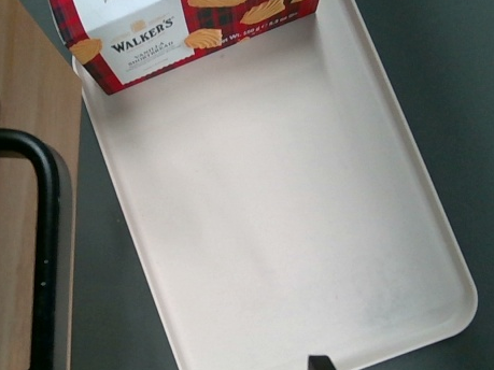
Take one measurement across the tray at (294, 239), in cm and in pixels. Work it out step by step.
Real size ≈ 26.9 cm
Edges: (137, 248), (413, 142)
Apparent size = √((413 - 137)² + (248 - 142)²) = 296 px
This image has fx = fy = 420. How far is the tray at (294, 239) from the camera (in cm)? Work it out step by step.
Depth = focal length × real size / apparent size = 420 × 26.9 / 296 = 38.2 cm
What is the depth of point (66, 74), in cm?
24.2
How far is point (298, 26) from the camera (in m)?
0.388
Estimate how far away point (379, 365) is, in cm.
36.8
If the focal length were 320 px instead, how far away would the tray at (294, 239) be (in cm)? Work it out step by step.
Depth = focal length × real size / apparent size = 320 × 26.9 / 296 = 29.1 cm
